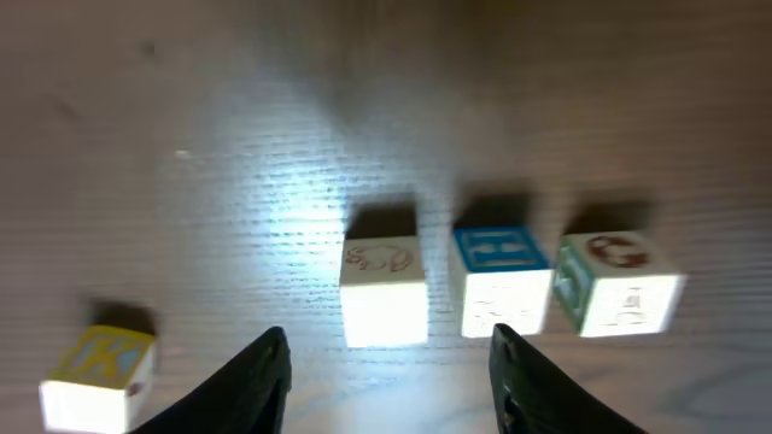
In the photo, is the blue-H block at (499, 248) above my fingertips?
yep

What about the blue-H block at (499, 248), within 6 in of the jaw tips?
yep

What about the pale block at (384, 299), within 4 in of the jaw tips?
yep

